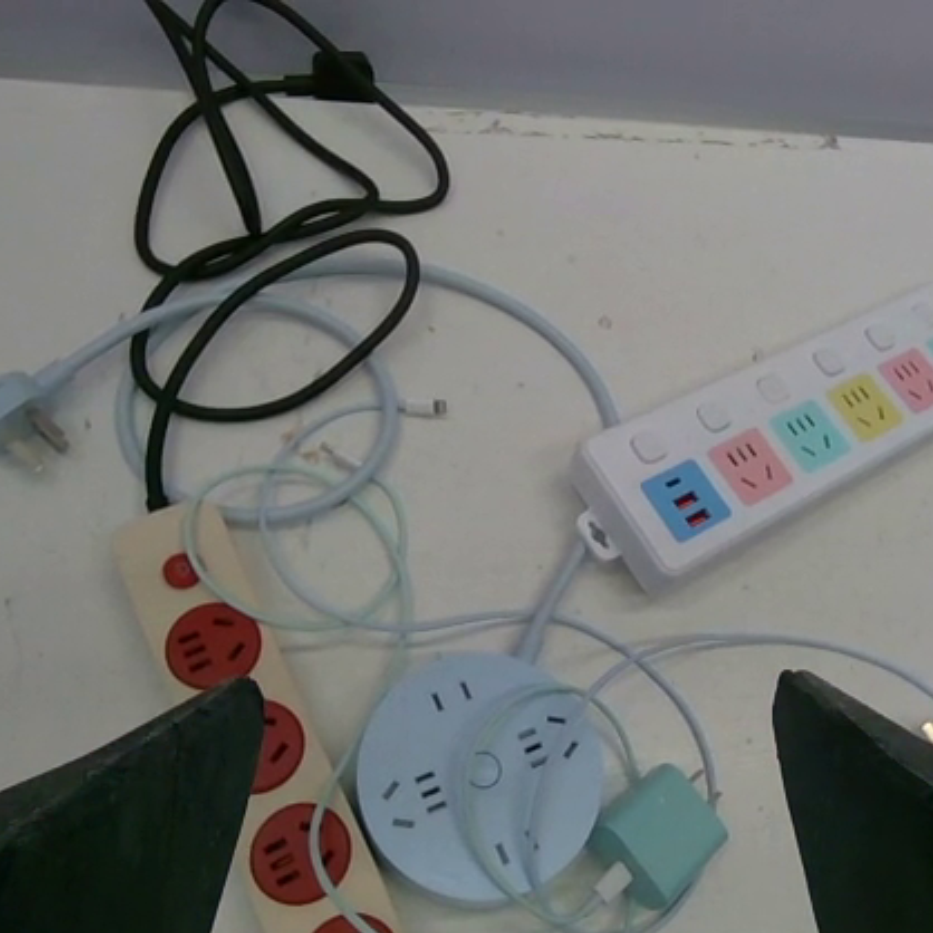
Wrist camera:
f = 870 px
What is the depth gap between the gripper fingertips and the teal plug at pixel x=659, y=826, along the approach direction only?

Still 68 millimetres.

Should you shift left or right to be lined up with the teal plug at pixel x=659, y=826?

Right, as far as I can tell.

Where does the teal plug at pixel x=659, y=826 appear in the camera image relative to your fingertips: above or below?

The teal plug at pixel x=659, y=826 appears below the fingertips in the camera image.

